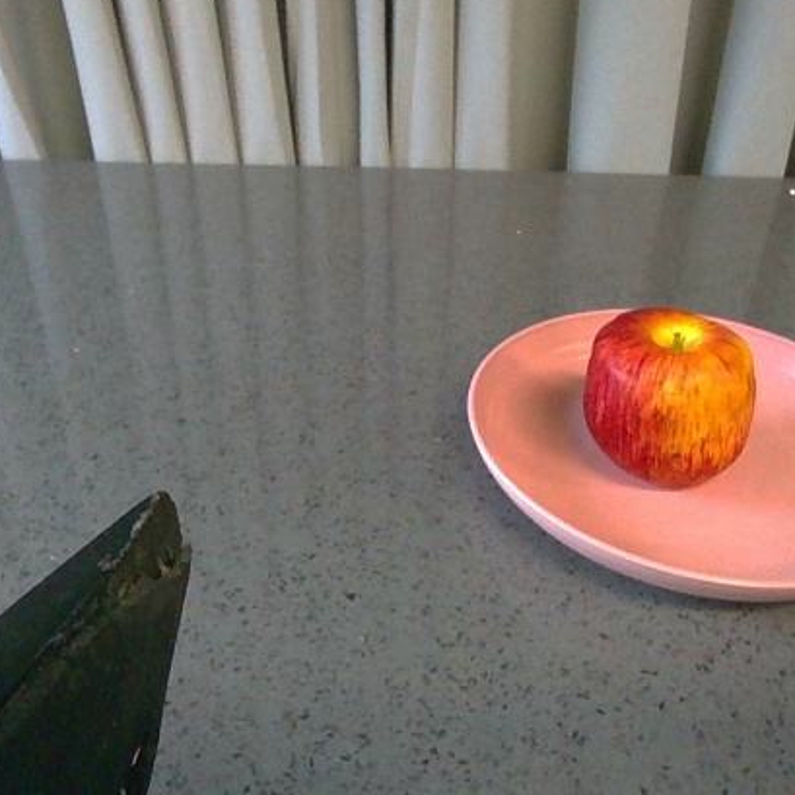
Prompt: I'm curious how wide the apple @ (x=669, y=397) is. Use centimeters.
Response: 6.7cm.

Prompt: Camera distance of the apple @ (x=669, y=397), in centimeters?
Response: 29.7cm.

